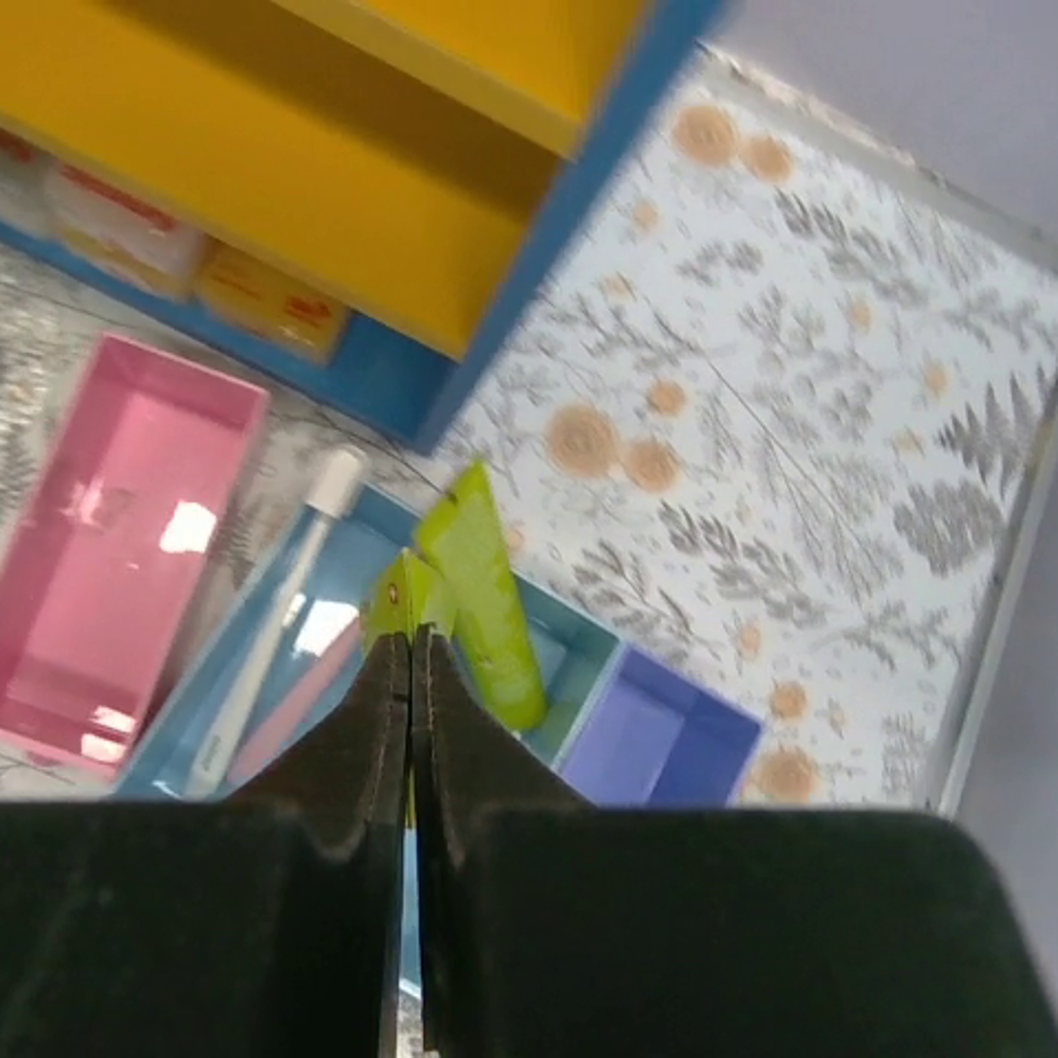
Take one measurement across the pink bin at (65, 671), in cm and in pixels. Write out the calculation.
Actual span ≈ 16.8 cm
Opposite edges: (32, 750), (199, 366)
Apparent span = √((199 − 32)² + (750 − 366)²) = 419 px
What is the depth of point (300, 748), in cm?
9.3
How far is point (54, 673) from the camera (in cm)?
40.0
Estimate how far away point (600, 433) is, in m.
0.462
